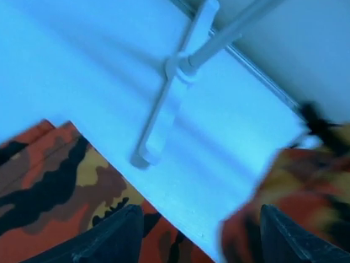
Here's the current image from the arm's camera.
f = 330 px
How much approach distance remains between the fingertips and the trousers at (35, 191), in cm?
about 14.9 cm
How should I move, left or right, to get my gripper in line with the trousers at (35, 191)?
left
